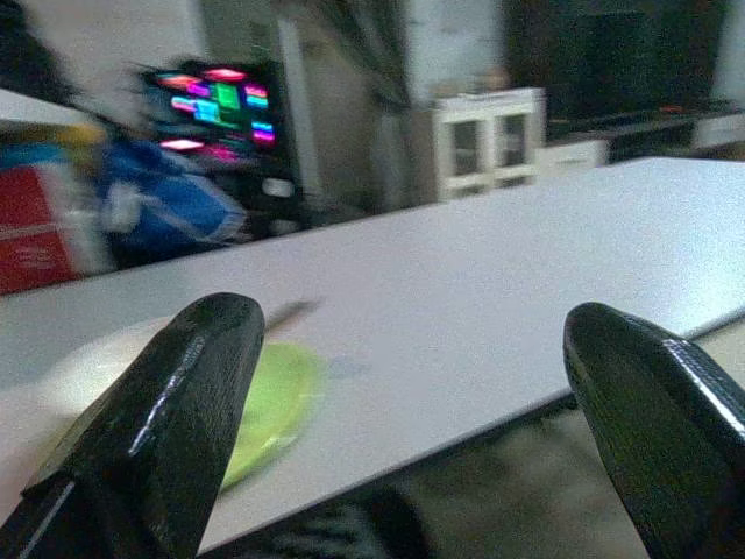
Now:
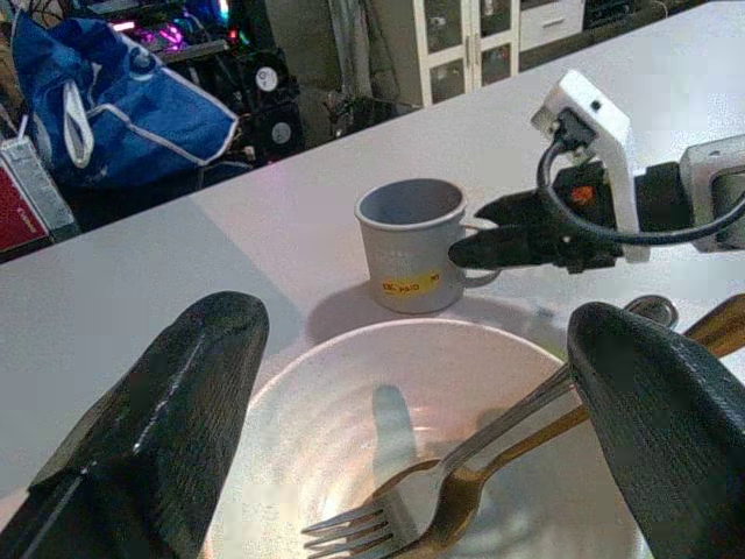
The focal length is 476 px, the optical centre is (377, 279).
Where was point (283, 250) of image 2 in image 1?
hidden
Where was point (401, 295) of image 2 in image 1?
hidden
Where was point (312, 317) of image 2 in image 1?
hidden
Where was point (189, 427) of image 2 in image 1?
on the gripper
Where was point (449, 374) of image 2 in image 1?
hidden
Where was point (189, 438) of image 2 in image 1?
on the gripper
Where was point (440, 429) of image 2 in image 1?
hidden
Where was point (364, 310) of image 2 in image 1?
hidden
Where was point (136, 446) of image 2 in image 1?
on the gripper
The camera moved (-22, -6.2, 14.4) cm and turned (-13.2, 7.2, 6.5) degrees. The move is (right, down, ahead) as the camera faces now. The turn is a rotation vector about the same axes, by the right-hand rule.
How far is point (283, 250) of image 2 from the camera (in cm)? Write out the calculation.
Same point in image 1: hidden, so can't triangulate
Depth ≈ 45.7 cm
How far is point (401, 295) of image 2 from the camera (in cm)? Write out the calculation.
Same point in image 1: hidden, so can't triangulate
Depth ≈ 34.3 cm
